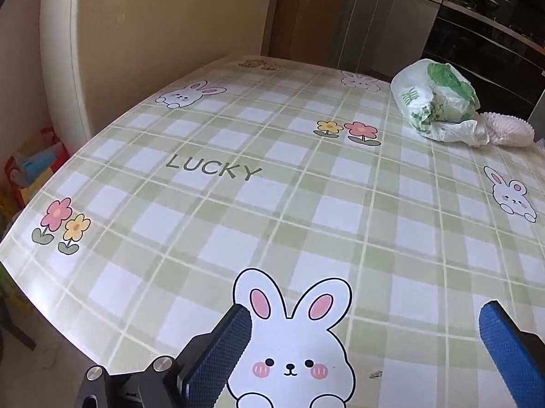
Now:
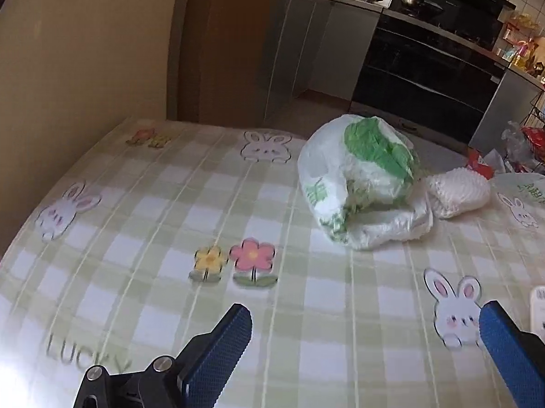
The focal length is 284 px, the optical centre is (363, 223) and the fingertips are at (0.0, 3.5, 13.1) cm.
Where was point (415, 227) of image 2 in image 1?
[477, 137]
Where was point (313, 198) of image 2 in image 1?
[408, 99]
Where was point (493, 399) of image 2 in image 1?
[541, 254]
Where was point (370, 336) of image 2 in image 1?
[448, 185]
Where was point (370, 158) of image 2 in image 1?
[446, 84]
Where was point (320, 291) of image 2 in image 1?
[411, 155]
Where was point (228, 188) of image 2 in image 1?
[336, 96]
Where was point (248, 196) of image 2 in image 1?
[353, 102]
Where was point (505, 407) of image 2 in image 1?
out of view
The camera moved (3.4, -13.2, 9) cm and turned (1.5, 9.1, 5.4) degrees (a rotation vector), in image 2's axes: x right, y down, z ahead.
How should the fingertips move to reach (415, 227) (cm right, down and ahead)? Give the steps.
Match in image 1: (477, 137)
Lens distortion: too large to triangulate
Depth ≈ 31.4 cm
Right of the camera ≈ 5.9 cm
Down from the camera ≈ 0.5 cm
Offset = (right, down, depth) - fingertips = (5.9, 0.5, 31.4) - (0.0, 3.5, 13.1) = (5.9, -3.0, 18.3) cm
Would closing now pinch that exact spot? no
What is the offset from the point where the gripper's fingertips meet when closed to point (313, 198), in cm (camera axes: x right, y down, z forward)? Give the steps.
Match in image 1: (408, 99)
Lens distortion: too large to triangulate
Depth ≈ 26.3 cm
Right of the camera = (x - centre x) × depth / focal length = (313 - 363) × 26.3 / 284 = -4.6 cm
Down from the camera = (y - centre y) × depth / focal length = (198 - 223) × 26.3 / 284 = -2.3 cm
Offset = (right, down, depth) - fingertips = (-4.6, -2.3, 26.3) - (0.0, 3.5, 13.1) = (-4.6, -5.8, 13.2) cm
Would closing now pinch that exact spot? no
